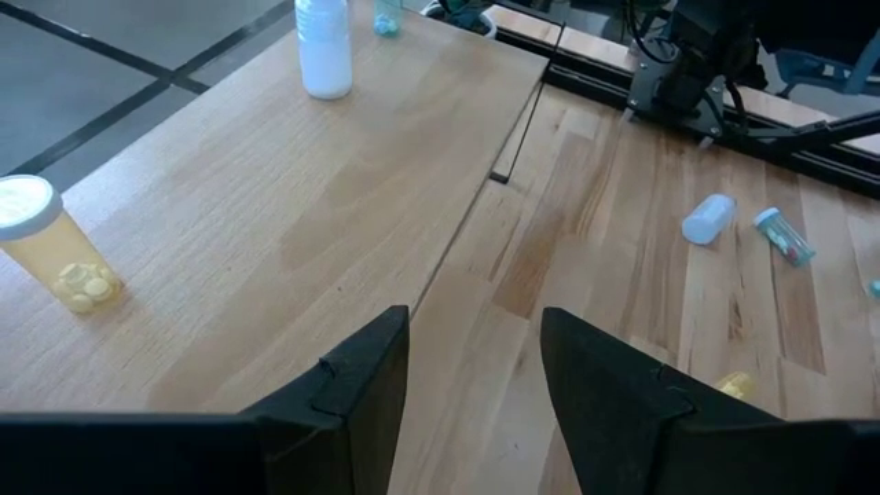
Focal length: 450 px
Would the lens need a shorter focus distance for the white bottle seen at (x=325, y=25) than for the white cap seen at (x=32, y=205)? No.
If the white bottle seen at (x=325, y=25) were shoved sideways into the white cap seen at (x=32, y=205), which side of the white bottle seen at (x=325, y=25) would take the hit, right or left, as the camera sees it? Left.
Sorting the image centre and the white cap seen at (x=32, y=205) by x descending, which comes first, the object or the centre? The centre.
Applying a synthetic depth-of-field filter focused right near the lens, which would lose less detail, the white cap seen at (x=32, y=205) or the white bottle seen at (x=325, y=25)? The white cap.
